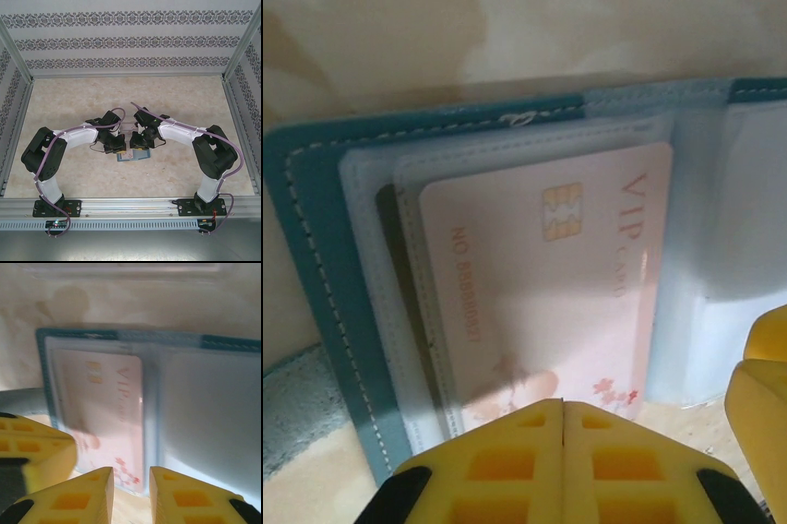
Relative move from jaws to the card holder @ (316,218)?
Left 0.040m; up 0.048m; back 0.004m

